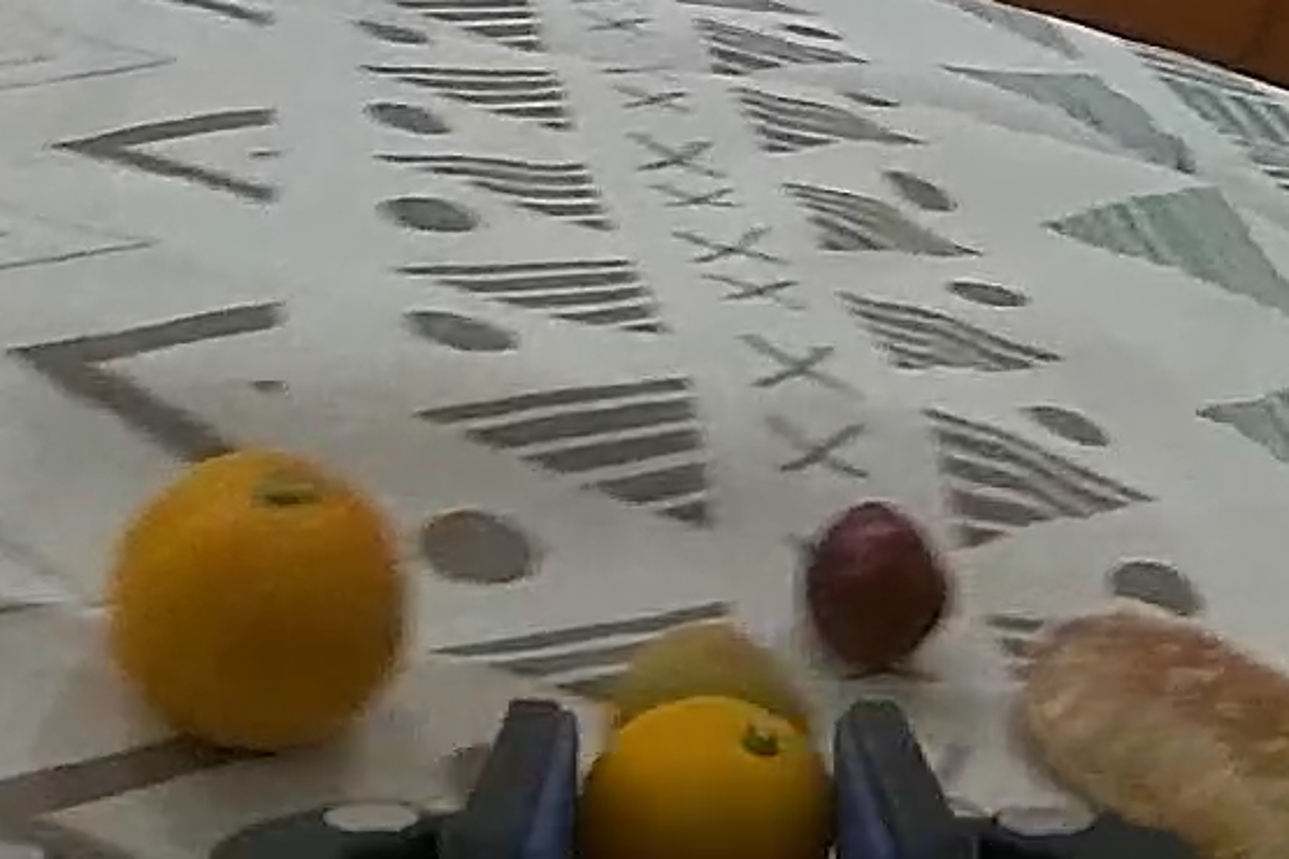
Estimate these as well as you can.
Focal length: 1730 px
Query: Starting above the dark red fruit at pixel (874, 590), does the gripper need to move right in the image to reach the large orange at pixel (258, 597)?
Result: no
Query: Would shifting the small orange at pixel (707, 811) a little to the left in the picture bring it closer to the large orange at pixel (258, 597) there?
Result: yes
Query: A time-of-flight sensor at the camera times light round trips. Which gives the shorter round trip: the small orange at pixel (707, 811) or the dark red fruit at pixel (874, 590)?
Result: the small orange
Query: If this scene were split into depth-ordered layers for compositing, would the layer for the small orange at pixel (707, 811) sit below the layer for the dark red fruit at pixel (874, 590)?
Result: no
